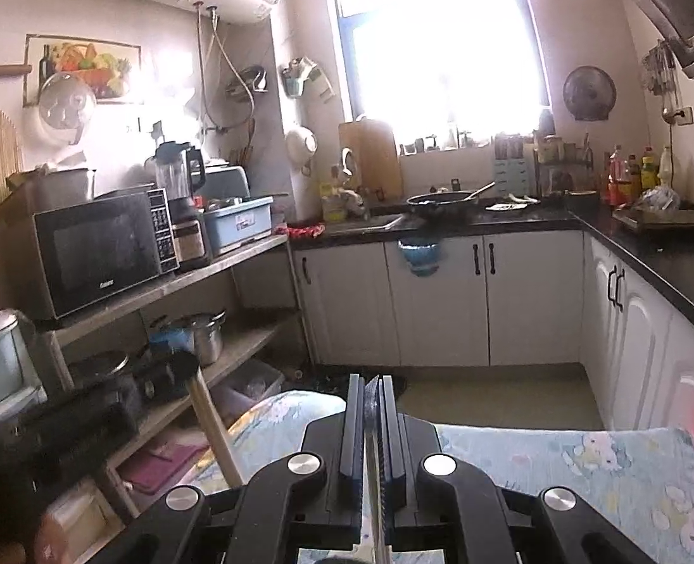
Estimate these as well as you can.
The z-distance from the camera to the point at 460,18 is 178.2 centimetres.
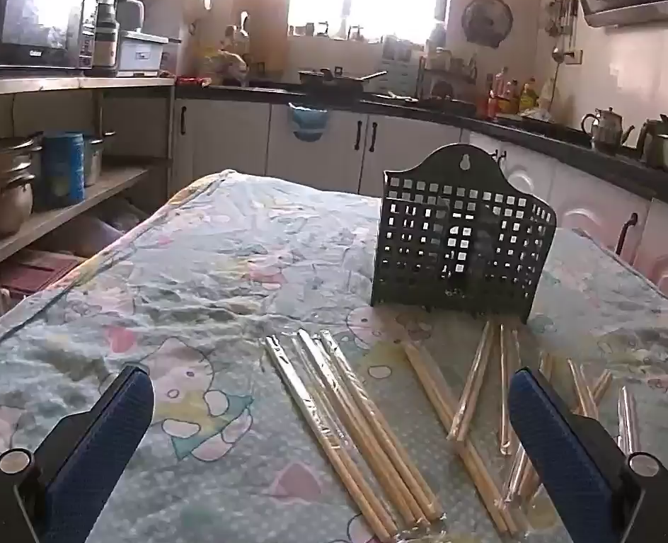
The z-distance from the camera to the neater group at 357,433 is 26.4 centimetres.
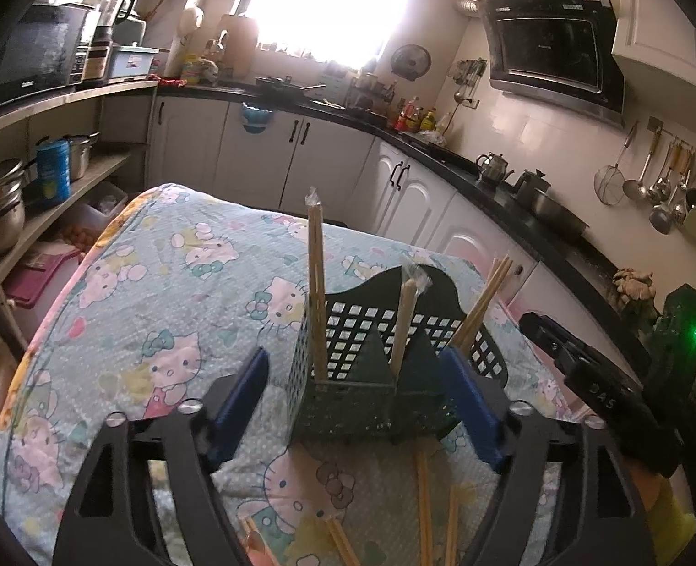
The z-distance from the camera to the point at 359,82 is 160.4 centimetres.
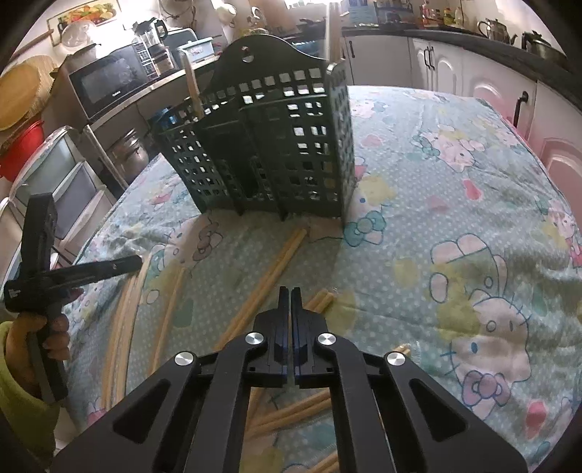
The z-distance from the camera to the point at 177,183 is 32.3 centimetres.
